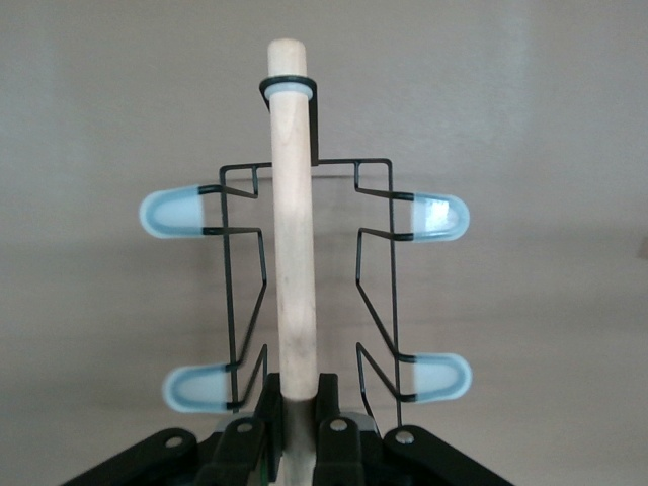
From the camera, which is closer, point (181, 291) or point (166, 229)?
point (166, 229)

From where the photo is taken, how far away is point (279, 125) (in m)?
0.132

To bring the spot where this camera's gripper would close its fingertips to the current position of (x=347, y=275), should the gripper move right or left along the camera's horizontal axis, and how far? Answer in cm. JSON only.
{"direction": "right", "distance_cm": 3.0}

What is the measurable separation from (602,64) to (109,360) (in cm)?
55.1

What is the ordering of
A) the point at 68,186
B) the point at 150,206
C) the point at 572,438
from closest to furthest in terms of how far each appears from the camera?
the point at 150,206
the point at 68,186
the point at 572,438

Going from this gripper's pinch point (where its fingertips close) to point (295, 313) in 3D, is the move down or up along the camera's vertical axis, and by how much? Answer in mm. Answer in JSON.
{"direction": "up", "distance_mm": 40}

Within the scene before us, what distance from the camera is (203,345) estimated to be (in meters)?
0.382

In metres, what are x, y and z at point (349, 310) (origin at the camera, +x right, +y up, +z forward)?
(0.022, -0.062, 0.387)

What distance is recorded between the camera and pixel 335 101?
0.357 m

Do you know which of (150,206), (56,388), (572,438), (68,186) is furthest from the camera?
(572,438)

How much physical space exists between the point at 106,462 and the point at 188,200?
0.088m

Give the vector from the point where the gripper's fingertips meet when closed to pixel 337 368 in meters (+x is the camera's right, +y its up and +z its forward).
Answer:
(0.021, -0.059, 0.231)

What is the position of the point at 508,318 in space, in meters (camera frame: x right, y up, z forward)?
(0.186, -0.073, 0.400)

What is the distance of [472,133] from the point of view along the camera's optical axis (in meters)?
0.370

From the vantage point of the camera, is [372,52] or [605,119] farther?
[605,119]

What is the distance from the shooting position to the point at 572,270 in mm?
398

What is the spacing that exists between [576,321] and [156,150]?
0.449m

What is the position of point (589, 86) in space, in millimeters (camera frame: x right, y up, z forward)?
(251, 154, 371)

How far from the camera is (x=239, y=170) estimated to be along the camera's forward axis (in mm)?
360

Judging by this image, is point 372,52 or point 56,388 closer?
point 372,52

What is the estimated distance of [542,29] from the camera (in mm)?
360

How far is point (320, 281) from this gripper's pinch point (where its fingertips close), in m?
0.218

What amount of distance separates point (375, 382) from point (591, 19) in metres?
0.403

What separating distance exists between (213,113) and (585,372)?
1.509 feet

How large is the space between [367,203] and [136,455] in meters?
0.299

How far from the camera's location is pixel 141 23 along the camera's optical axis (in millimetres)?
335

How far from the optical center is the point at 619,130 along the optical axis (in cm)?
38.0
